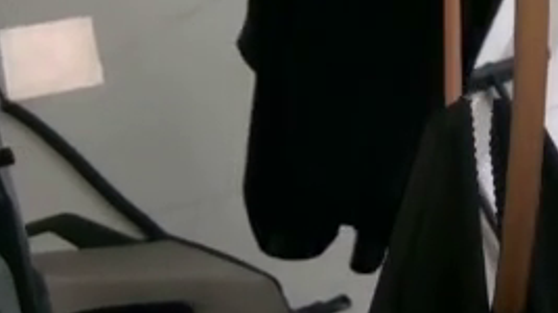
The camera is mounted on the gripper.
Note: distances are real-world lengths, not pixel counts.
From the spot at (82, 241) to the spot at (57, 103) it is 31.2 cm.
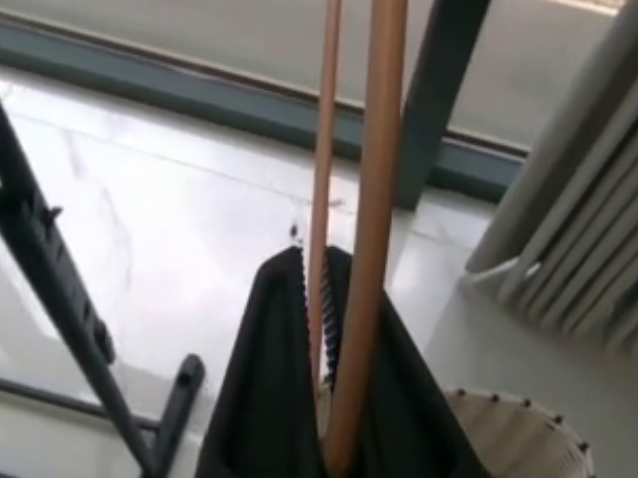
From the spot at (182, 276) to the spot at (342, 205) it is 33.0 cm.
